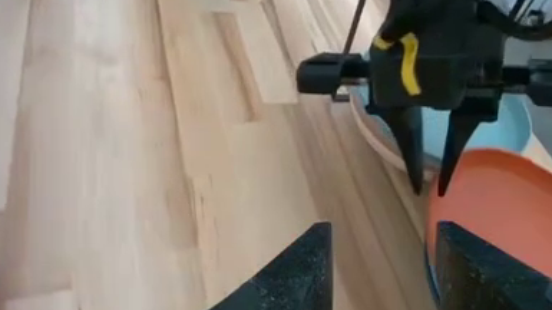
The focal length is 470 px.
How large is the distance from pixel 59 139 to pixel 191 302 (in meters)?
0.201

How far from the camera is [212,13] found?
0.628m

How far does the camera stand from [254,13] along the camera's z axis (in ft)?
2.115

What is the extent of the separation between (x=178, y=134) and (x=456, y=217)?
279 mm

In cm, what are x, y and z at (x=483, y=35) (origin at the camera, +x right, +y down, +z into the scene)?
(12.5, -7.2, 26.5)

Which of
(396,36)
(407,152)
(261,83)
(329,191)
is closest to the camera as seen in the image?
(396,36)

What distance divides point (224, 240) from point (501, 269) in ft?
1.142

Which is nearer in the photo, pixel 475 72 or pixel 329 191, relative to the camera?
pixel 475 72

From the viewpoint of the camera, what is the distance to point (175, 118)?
0.496m

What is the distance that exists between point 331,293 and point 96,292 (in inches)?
12.42

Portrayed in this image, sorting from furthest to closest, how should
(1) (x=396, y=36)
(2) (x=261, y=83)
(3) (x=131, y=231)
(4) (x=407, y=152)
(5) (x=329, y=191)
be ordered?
1. (2) (x=261, y=83)
2. (5) (x=329, y=191)
3. (3) (x=131, y=231)
4. (4) (x=407, y=152)
5. (1) (x=396, y=36)

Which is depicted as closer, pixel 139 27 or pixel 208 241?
pixel 208 241

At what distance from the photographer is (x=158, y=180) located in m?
0.442

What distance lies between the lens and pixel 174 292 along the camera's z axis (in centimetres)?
37.5

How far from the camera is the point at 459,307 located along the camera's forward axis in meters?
0.086

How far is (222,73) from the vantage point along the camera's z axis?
55.3 centimetres

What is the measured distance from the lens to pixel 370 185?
1.550ft

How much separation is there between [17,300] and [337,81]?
27.5 cm

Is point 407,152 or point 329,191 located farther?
point 329,191

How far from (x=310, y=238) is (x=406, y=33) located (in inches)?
7.72

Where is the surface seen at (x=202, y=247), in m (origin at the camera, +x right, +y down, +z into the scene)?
(-0.060, 0.078, 0.403)

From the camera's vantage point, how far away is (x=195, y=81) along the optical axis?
1.762 feet

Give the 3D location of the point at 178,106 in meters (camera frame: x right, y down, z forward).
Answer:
(-0.099, -0.050, 0.507)
